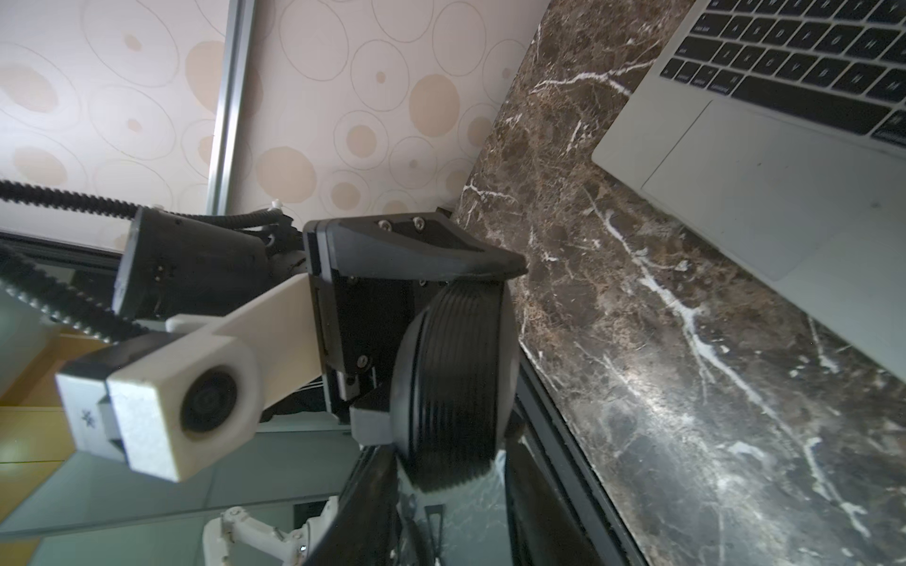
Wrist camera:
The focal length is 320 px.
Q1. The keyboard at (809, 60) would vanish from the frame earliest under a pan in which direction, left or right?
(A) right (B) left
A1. (B)

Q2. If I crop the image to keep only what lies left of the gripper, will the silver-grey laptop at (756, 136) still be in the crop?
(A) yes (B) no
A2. (B)

